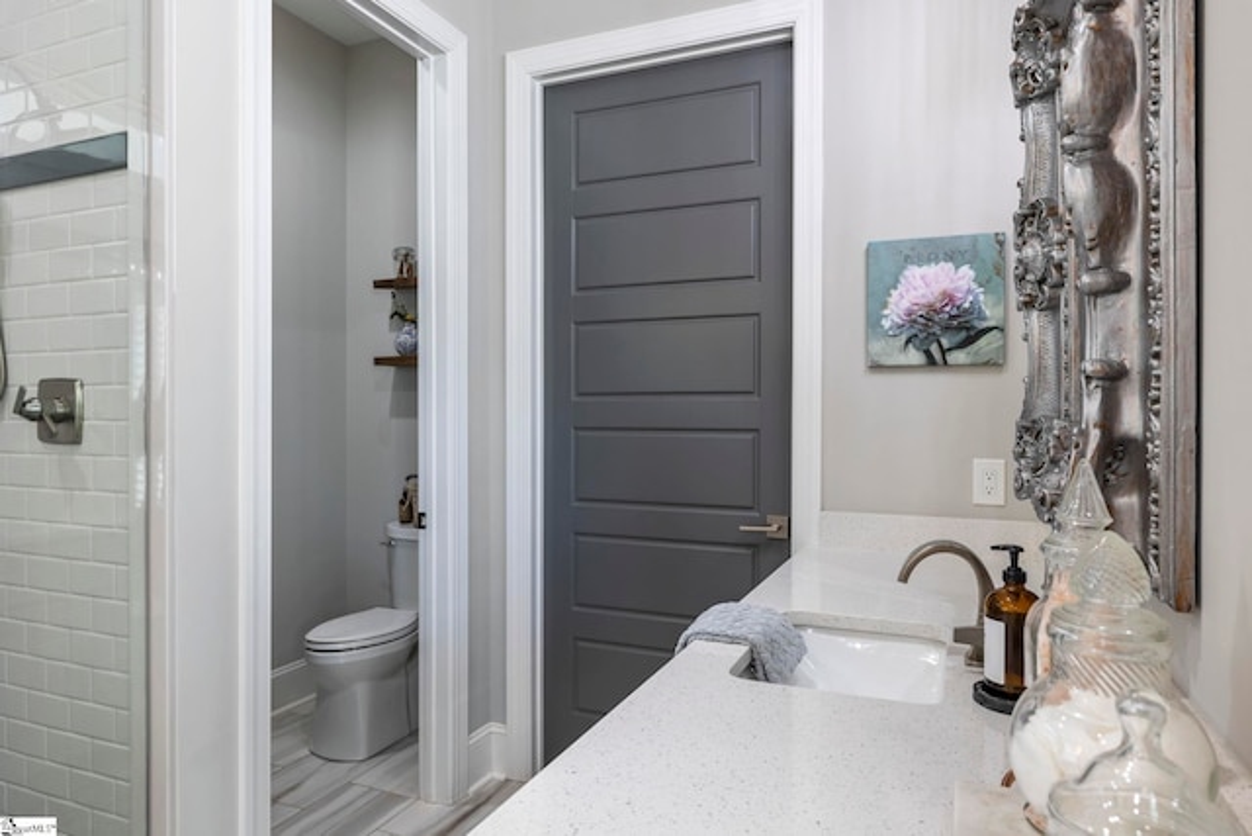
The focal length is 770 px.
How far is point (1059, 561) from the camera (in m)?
0.709
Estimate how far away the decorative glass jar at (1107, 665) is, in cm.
53.0
